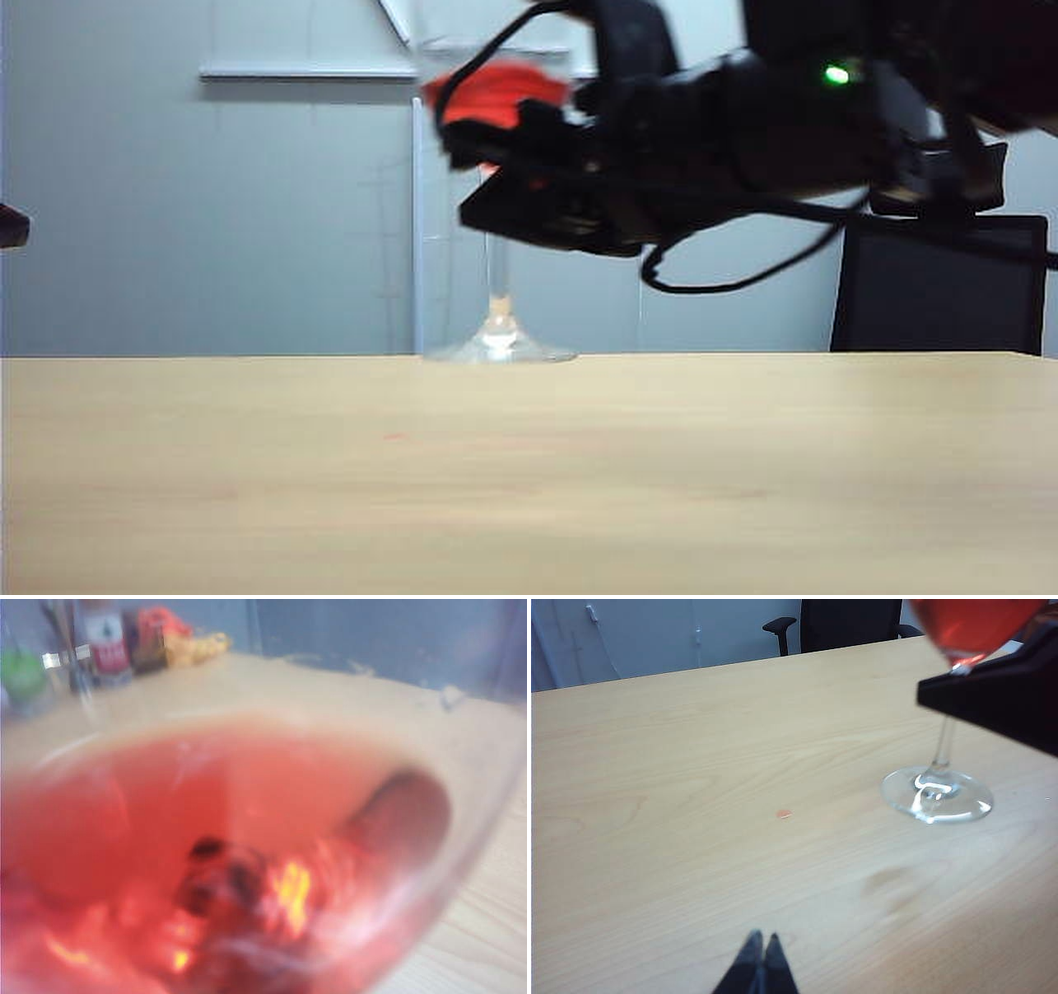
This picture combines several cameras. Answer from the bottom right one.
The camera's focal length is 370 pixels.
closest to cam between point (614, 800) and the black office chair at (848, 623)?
point (614, 800)
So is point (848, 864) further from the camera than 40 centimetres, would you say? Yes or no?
no
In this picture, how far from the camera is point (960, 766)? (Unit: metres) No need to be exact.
0.42
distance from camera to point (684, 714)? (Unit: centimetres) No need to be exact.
53
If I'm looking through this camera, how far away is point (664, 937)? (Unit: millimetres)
240
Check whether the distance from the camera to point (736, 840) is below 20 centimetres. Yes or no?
no
